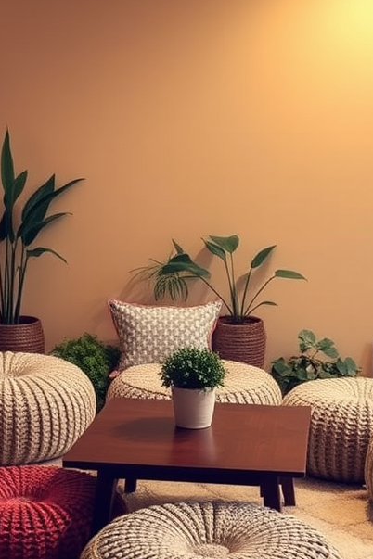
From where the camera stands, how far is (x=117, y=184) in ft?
16.0

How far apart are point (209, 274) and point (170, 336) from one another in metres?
0.53

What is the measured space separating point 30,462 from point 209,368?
96 centimetres

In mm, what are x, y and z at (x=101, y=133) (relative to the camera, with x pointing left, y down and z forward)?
(396, -678, 4858)

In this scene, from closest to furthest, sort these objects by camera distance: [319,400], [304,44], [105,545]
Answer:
[105,545], [319,400], [304,44]

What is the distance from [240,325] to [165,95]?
112 centimetres

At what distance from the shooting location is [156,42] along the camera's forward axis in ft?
15.6

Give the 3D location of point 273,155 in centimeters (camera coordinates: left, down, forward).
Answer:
(-40, -57, 476)

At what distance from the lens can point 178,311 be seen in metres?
4.46

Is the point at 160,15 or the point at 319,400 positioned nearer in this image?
the point at 319,400

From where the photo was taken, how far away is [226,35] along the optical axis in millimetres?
4708

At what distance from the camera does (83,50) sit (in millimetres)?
4808

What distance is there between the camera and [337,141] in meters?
4.71

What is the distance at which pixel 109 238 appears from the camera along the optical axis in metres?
4.92

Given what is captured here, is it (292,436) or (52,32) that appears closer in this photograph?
(292,436)

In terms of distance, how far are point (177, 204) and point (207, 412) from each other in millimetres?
1780

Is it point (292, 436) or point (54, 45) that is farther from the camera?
point (54, 45)

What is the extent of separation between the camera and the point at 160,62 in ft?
15.7

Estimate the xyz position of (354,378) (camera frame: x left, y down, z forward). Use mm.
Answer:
(-670, 395, 4161)

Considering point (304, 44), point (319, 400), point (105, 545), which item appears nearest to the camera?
point (105, 545)

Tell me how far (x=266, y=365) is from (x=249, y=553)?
2437 mm

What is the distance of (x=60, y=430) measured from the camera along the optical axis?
3758 millimetres

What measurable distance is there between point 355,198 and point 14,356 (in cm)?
171
